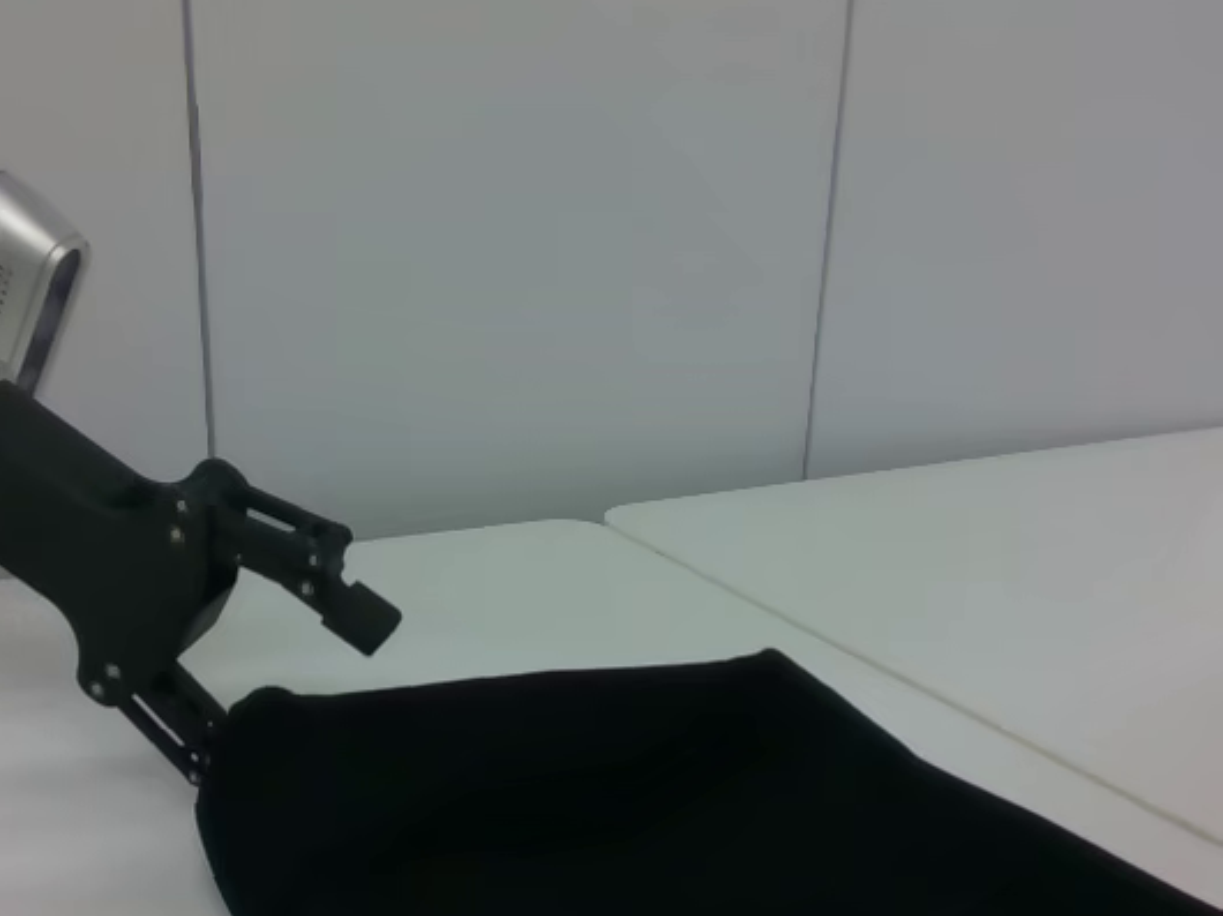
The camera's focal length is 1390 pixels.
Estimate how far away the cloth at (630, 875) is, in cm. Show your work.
Actual size ≈ 28.7 cm
Endpoints: (215, 875), (1143, 875)
Size in the image = 1143 - 215 = 928 px
Distance from the camera = focal length × actual size / size in the image = 1390 × 28.7 / 928 = 43.0 cm
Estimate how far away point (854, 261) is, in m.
0.908
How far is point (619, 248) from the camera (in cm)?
84.5
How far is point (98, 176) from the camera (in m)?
0.726
